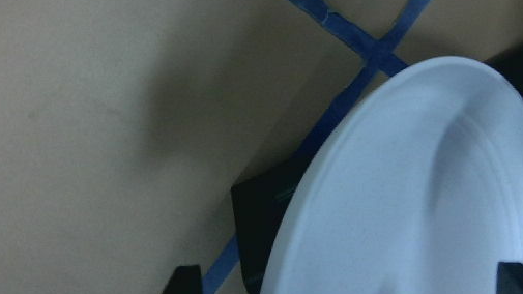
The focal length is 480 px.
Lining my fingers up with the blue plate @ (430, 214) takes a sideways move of 4 centimetres to the right.
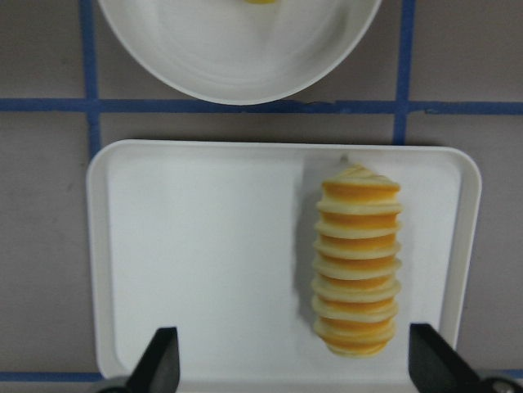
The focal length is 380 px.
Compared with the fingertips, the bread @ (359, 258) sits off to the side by 6 centimetres to the right.
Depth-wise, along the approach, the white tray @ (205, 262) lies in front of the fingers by 16 centimetres.
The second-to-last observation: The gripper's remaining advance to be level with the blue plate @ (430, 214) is 5 centimetres.
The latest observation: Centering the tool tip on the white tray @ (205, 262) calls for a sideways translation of 6 centimetres to the left.
